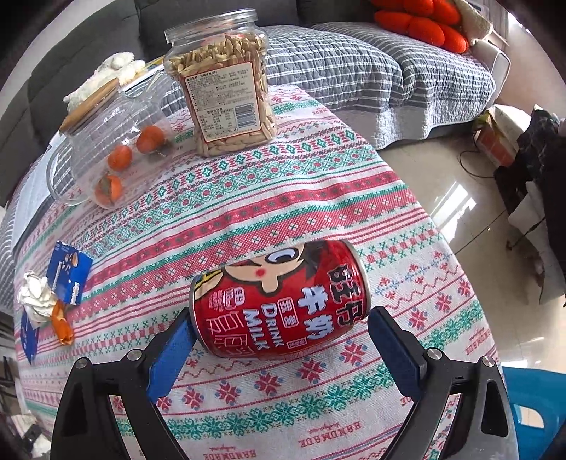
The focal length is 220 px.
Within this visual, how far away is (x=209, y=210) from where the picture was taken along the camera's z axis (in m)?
0.18

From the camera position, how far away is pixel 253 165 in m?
0.20

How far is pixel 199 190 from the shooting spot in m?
0.19

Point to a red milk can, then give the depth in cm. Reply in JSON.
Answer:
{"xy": [279, 299], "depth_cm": 9.4}

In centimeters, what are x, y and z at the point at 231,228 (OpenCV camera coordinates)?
(-4.1, -1.6, 16.6)

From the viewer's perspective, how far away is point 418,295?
0.450 ft

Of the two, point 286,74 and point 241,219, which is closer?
point 241,219

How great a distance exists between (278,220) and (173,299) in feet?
0.33

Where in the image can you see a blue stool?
[537, 406]

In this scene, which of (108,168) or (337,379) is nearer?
(337,379)

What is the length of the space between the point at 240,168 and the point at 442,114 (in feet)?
2.30

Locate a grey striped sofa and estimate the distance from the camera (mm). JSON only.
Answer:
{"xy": [371, 70], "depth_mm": 301}

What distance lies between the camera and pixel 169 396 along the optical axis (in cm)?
11.5

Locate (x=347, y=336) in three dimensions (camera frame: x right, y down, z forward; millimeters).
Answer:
(39, 55, 126)

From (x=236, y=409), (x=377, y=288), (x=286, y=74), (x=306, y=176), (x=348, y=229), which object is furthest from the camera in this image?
(x=286, y=74)

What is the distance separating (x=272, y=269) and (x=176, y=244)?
10.8cm

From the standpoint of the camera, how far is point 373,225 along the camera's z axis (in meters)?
0.17

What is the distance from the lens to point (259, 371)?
0.12m

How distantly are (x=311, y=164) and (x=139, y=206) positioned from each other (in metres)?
0.18

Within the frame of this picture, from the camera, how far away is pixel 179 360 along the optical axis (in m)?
0.09
